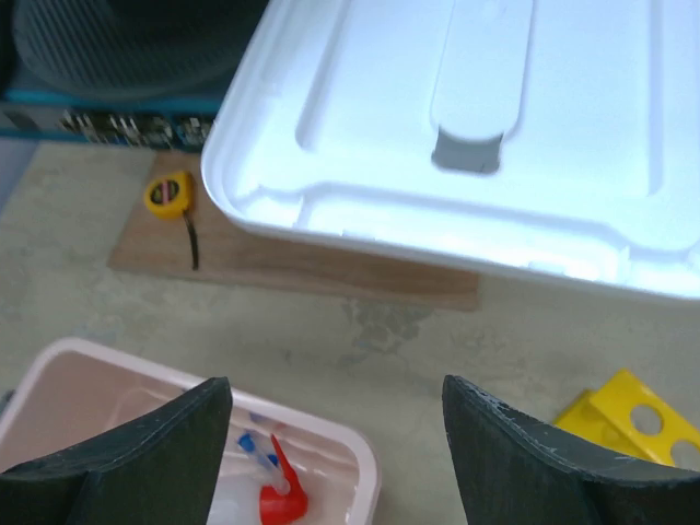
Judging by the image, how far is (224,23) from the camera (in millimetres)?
257

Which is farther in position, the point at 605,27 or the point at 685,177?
the point at 605,27

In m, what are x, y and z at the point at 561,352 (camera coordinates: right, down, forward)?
(0.203, 0.087, 0.455)

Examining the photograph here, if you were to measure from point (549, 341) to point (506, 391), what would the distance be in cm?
6.5

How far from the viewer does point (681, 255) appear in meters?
0.17

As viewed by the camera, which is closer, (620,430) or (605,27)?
(605,27)

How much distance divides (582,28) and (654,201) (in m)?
0.10

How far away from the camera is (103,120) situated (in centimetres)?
26.4

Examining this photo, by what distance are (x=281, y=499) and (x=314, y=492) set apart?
48 mm

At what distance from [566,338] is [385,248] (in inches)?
13.60

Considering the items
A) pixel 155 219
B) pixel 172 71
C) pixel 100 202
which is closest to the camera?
pixel 172 71

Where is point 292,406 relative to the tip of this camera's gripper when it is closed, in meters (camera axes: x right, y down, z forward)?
(-0.053, 0.106, 0.327)

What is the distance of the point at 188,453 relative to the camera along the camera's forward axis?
102 millimetres

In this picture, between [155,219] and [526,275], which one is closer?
[526,275]

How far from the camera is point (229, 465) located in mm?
444

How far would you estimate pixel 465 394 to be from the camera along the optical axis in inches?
4.80

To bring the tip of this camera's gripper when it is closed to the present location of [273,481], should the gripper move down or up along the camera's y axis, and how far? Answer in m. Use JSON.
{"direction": "down", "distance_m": 0.155}

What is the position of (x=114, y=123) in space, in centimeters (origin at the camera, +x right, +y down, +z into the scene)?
(-13.3, -7.8, 26.4)

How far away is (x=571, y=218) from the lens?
0.590 ft

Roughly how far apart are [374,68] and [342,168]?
6.2 cm

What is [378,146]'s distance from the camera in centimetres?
21.1

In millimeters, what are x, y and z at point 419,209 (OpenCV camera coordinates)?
(28, -22, 195)

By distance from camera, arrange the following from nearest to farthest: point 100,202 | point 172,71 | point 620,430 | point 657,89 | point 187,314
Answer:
point 657,89 → point 172,71 → point 620,430 → point 187,314 → point 100,202

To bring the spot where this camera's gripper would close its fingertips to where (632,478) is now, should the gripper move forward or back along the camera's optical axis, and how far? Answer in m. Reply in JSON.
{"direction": "back", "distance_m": 0.079}

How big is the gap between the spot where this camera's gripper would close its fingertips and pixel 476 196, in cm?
9.6

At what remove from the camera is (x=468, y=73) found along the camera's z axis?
0.22 metres

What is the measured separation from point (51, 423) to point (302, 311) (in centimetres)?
25.2
